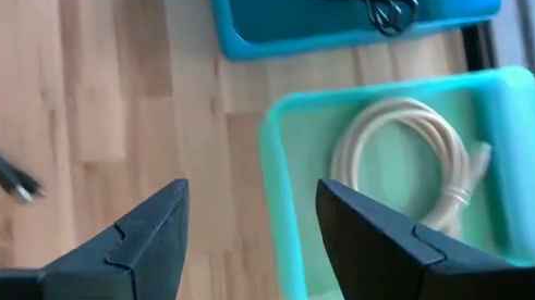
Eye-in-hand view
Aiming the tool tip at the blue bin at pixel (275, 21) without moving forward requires 3.6 centimetres to the right and 3.7 centimetres up.
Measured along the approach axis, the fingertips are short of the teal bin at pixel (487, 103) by 24.7 centimetres.
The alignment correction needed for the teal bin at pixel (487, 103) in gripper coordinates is 25.5 centimetres to the right and 4.2 centimetres down.
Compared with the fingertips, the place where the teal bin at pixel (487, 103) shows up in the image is higher.
